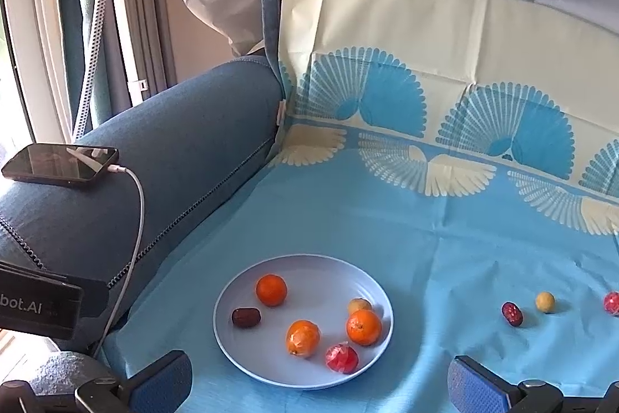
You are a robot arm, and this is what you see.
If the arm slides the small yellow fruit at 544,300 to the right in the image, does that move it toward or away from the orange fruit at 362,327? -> away from
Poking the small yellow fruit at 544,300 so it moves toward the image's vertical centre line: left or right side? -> right
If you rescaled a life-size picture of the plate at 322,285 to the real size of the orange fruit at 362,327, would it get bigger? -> no
